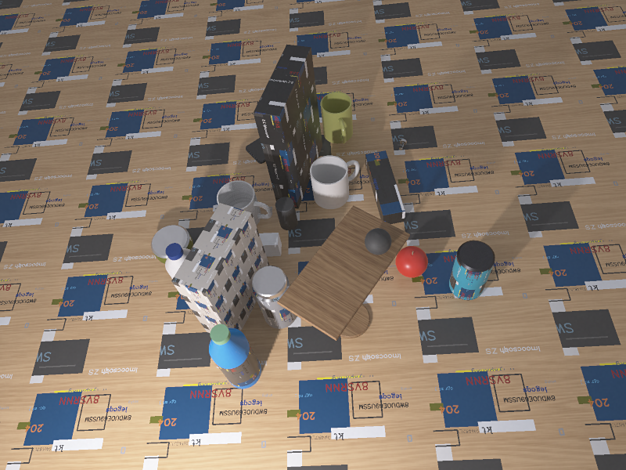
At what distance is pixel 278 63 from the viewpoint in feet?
3.30

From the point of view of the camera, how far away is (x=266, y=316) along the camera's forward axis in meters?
0.97

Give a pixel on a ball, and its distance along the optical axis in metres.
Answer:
[378,241], 0.807 metres

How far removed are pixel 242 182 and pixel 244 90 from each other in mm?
388

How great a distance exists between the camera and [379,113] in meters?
1.30

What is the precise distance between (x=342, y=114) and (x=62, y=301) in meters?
0.73

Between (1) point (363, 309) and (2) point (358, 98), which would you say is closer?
(1) point (363, 309)

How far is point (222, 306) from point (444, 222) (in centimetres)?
50.8

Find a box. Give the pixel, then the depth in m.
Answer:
(222, 269), 0.860 m

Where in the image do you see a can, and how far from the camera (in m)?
(471, 269), 0.911 m

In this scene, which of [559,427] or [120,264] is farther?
[120,264]

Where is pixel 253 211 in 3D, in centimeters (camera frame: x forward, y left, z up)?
(111.1, 12.8, 5.1)

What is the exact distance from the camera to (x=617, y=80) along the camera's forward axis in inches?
50.61

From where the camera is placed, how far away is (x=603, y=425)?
865 millimetres

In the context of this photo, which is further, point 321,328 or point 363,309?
point 363,309

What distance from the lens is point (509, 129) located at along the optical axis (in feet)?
4.04

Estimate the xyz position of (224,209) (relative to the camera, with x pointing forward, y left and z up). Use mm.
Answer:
(910, 155, 45)

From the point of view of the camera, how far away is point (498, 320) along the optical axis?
3.217 ft

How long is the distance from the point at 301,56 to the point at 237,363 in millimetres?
589

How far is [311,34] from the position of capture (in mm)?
1497
